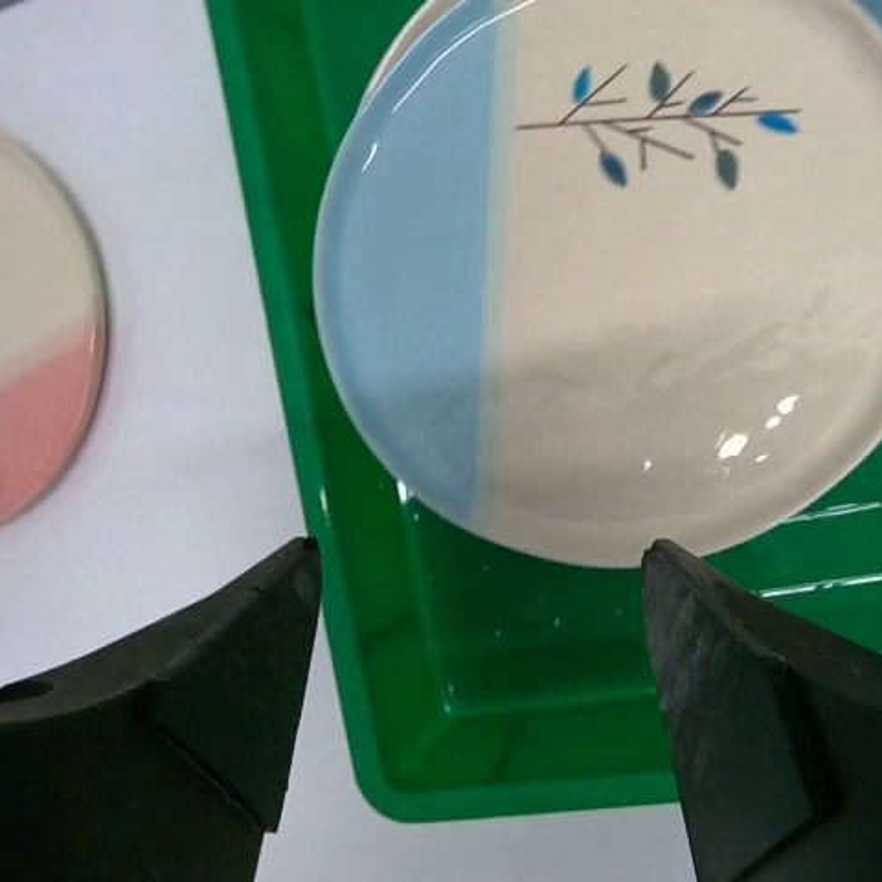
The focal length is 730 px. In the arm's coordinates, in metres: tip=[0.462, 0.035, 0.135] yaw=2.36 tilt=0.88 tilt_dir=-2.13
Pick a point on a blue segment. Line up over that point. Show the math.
Blue segment: pixel (410, 276)
Spot straight below the gripper: (552, 515)
Offset right in the picture ≈ -0.052 m
Offset up in the picture ≈ 0.082 m
Picture right, in the arm's axes = (cos(yaw), sin(yaw)) = (cos(2.36), sin(2.36)) = (-0.710, 0.704)
Picture up, in the arm's axes = (-sin(yaw), cos(yaw)) = (-0.704, -0.710)
Move = offset right * picture right + offset up * picture up = -0.052 * (-0.710, 0.704) + 0.082 * (-0.704, -0.710) = (-0.021, -0.095) m
New position = tip + move = (0.462, 0.035) + (-0.021, -0.095) = (0.441, -0.060) m
Distance to move = sqrt((-0.021)^2 + (-0.095)^2) = 0.097 m
Already lined up (within 0.02 m)? 0.097 >= 0.02, so no
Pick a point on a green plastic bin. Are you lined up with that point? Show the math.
Green plastic bin: pixel (443, 735)
Spot straight below the gripper: (552, 515)
Offset right in the picture ≈ -0.052 m
Offset up in the picture ≈ -0.092 m
Picture right, in the arm's axes = (cos(yaw), sin(yaw)) = (cos(2.36), sin(2.36)) = (-0.710, 0.704)
Picture up, in the arm's axes = (-sin(yaw), cos(yaw)) = (-0.704, -0.710)
Move = offset right * picture right + offset up * picture up = -0.052 * (-0.710, 0.704) + (-0.092) * (-0.704, -0.710) = (0.102, 0.029) m
New position = tip + move = (0.462, 0.035) + (0.102, 0.029) = (0.564, 0.064) m
Distance to move = sqrt(0.102^2 + 0.029^2) = 0.106 m
Lined up (within 0.02 m)? 0.106 >= 0.02, so no
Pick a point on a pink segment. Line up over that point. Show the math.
Pink segment: pixel (6, 438)
Spot straight below the gripper: (552, 515)
Offset right in the picture ≈ -0.274 m
Offset up in the picture ≈ 0.028 m
Picture right, in the arm's axes = (cos(yaw), sin(yaw)) = (cos(2.36), sin(2.36)) = (-0.710, 0.704)
Picture up, in the arm's axes = (-sin(yaw), cos(yaw)) = (-0.704, -0.710)
Move = offset right * picture right + offset up * picture up = -0.274 * (-0.710, 0.704) + 0.028 * (-0.704, -0.710) = (0.175, -0.213) m
New position = tip + move = (0.462, 0.035) + (0.175, -0.213) = (0.637, -0.178) m
Distance to move = sqrt(0.175^2 + (-0.213)^2) = 0.276 m
Already lined up (within 0.02 m)? 0.276 >= 0.02, so no
